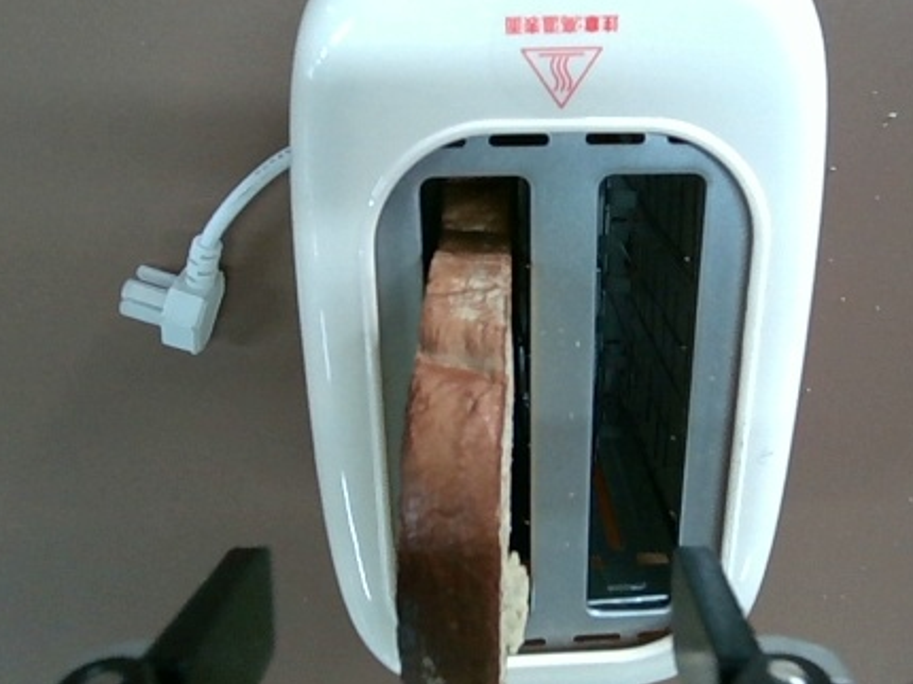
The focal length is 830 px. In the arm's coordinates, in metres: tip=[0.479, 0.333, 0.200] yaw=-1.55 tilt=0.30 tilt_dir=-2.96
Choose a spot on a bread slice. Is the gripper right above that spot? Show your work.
Bread slice: pixel (459, 574)
Where the gripper would land: (473, 575)
Error right in the image ≈ -0.002 m
Error up in the image ≈ 0.016 m
Image right, in the arm's axes = (cos(yaw), sin(yaw)) = (cos(-1.55), sin(-1.55)) = (0.021, -1.000)
Image up, in the arm's axes = (-sin(yaw), cos(yaw)) = (1.000, 0.021)
Move = error right * image right + error up * image up = -0.002 * (0.021, -1.000) + 0.016 * (1.000, 0.021) = (0.016, 0.002) m
New position = tip + move = (0.479, 0.333) + (0.016, 0.002) = (0.495, 0.335) m
Distance to move = sqrt(0.016^2 + 0.002^2) = 0.016 m
Lined up (within 0.02 m)? 0.016 < 0.02, so yes
